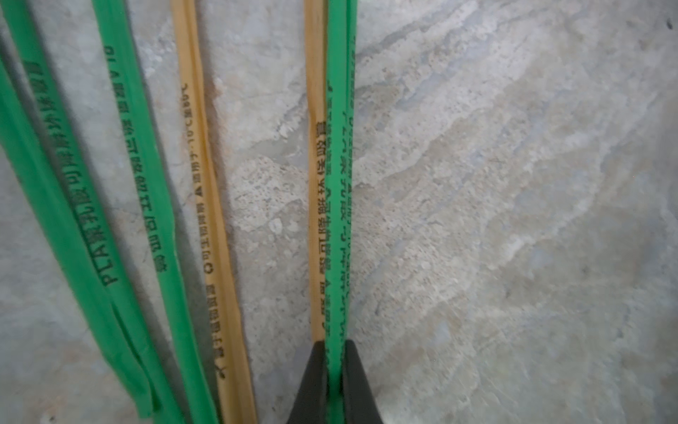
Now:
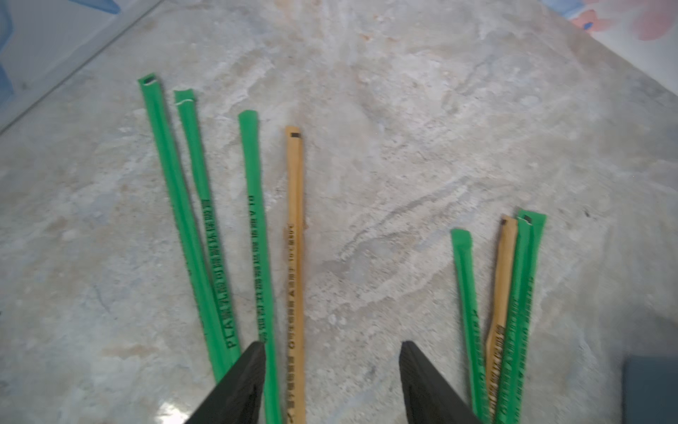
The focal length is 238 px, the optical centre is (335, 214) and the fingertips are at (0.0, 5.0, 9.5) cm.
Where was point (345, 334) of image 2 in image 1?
[299, 244]
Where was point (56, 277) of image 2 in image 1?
out of view
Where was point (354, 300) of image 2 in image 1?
[307, 194]
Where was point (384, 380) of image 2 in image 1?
[366, 301]
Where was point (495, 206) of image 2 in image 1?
[525, 28]
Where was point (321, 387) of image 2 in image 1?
[270, 323]
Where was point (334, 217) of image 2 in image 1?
[262, 72]
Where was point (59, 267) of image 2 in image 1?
out of view
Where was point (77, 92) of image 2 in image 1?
out of view
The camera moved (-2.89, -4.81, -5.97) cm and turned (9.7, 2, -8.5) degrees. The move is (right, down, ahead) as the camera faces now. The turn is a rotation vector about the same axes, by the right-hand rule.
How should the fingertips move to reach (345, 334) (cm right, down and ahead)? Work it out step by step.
In image 1: (299, 244)
Lens distortion: small
With the camera's turn undone = (299, 244) rotated by (-9.7, -2, 8.5) degrees = (282, 280)
Disparity in x = 282 - 345 = -63 px
Pixels from centre = 282 - 335 = -53 px
Depth = (focal length * move right - pixels from centre * move ahead) / disparity = (238 * (-2.89) - (-53) * (-5.97)) / (-63) = (-687.82 - 316.41) / (-63) = -1004.23 / (-63) = 15.9 cm
Right of the camera ~ 0.7 cm
Down from the camera ~ 7.5 cm
From the fingertips = (right, down, depth) - fingertips = (0.7, 7.5, 15.9) - (0.0, 5.0, 9.5) = (0.7, 2.5, 6.4) cm
Between the fingers? no
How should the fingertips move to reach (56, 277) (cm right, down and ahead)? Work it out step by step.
In image 1: out of view, so can't triangulate
Depth ~ 14.0 cm
Right of the camera ~ -16.5 cm
Down from the camera ~ 3.4 cm
From the fingertips = (right, down, depth) - fingertips = (-16.5, 3.4, 14.0) - (0.0, 5.0, 9.5) = (-16.5, -1.6, 4.5) cm
Between the fingers? no
